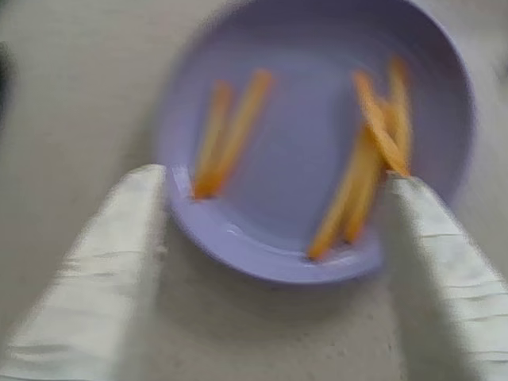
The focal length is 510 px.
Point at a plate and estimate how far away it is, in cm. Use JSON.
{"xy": [321, 28], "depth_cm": 33.2}
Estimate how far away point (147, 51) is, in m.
0.377
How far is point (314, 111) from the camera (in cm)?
33.3
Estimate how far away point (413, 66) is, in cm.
30.7
